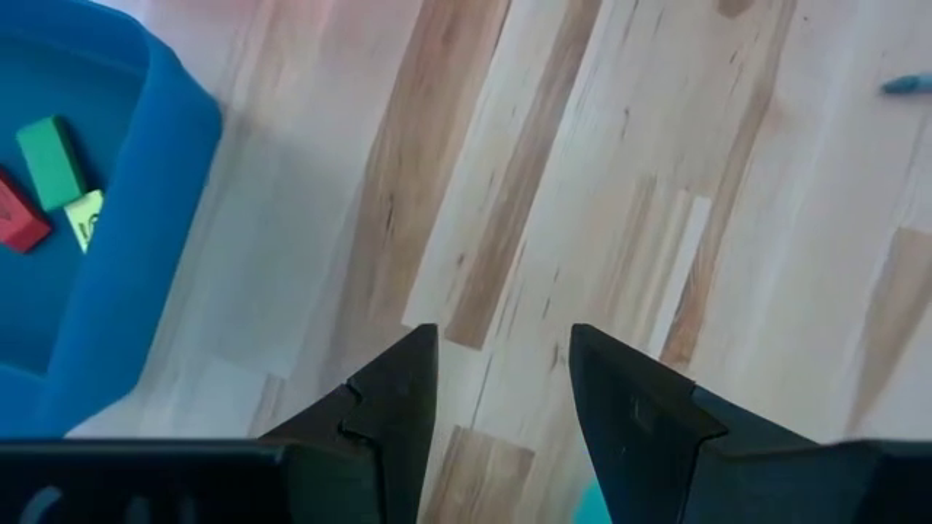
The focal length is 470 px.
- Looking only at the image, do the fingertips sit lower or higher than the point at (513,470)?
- Higher.
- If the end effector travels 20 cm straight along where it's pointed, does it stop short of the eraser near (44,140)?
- No.
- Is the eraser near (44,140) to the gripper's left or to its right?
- Left.
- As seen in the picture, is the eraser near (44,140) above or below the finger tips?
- Above.
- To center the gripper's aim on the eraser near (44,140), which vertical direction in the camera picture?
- Up.
